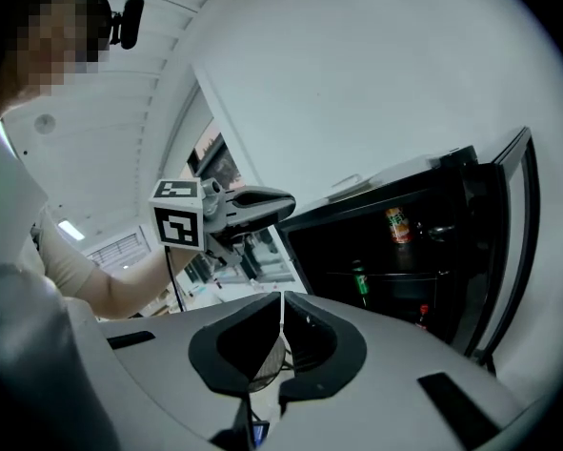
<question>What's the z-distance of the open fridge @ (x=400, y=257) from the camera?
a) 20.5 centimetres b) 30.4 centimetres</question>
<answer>b</answer>
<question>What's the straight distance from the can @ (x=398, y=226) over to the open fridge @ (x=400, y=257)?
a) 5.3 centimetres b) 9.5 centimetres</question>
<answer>b</answer>
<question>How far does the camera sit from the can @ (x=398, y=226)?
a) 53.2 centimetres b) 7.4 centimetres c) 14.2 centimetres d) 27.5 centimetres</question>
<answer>d</answer>
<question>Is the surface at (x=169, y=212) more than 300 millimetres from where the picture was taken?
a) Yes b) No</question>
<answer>b</answer>
